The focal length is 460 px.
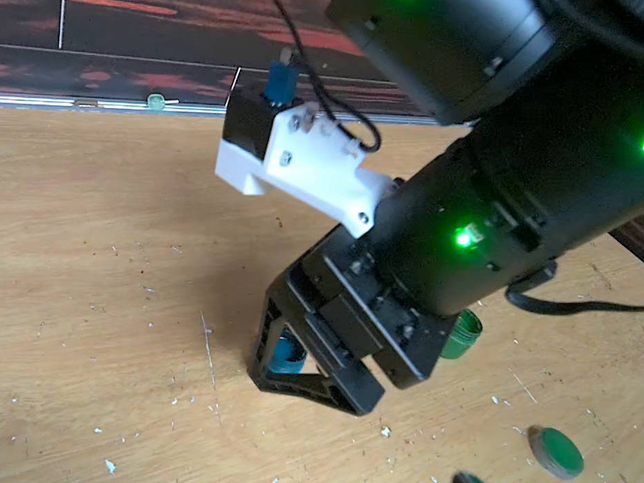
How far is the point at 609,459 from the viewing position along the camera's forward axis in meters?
0.43

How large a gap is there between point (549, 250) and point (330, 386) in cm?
10.4

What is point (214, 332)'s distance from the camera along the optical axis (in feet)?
1.10

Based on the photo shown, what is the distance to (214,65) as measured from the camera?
55.6 centimetres

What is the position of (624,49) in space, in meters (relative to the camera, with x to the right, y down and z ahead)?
(0.077, -0.048, 0.146)

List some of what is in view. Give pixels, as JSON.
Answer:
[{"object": "green jar", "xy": [462, 333]}]

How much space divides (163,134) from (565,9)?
412 mm

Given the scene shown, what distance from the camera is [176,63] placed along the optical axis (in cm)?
52.5

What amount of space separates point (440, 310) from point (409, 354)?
24mm

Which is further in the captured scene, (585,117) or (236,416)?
(236,416)

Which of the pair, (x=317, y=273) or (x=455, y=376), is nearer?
(x=317, y=273)

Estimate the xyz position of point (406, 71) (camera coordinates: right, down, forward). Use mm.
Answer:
(26, -54, 167)

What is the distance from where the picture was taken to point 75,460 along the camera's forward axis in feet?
0.76

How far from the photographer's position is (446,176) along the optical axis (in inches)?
7.84

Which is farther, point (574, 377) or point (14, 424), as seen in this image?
point (574, 377)

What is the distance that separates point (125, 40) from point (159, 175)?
0.532 ft

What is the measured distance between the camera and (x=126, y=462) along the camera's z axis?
245mm

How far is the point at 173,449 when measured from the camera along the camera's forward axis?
26.3 centimetres
